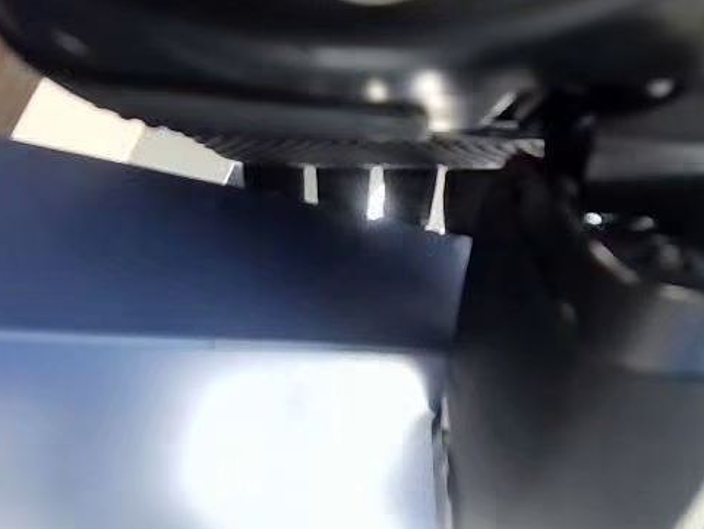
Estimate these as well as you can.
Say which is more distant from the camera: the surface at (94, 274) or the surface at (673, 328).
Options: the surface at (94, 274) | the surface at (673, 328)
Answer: the surface at (94, 274)
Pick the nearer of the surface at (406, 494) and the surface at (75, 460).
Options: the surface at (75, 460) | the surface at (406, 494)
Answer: the surface at (75, 460)
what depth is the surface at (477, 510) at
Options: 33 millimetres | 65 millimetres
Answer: 65 millimetres
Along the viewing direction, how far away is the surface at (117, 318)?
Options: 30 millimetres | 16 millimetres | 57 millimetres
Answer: 57 millimetres
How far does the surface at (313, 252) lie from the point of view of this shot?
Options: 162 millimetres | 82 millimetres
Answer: 82 millimetres
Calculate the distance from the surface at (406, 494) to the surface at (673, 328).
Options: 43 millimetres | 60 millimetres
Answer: 60 millimetres
